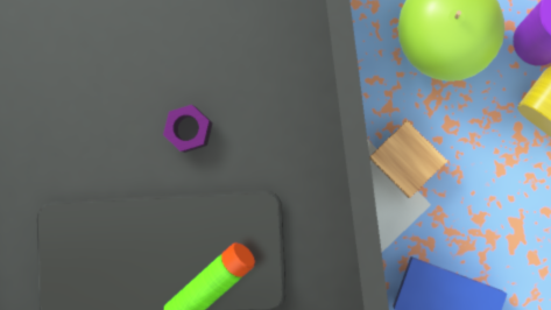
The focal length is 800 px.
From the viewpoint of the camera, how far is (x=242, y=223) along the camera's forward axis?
49.2 cm

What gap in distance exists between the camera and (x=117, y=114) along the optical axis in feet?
1.682

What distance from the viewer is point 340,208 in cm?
49.4

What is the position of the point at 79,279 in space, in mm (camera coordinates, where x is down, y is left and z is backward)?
(76, 120, -501)

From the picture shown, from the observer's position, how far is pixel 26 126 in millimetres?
519

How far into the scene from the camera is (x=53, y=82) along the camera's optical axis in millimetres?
518

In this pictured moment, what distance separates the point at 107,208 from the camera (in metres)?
0.501

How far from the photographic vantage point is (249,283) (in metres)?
0.489

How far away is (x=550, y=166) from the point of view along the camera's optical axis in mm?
485

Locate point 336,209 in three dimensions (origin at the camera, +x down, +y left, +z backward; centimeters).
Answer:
(3.4, -3.8, -49.4)

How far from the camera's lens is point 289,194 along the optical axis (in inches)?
19.61
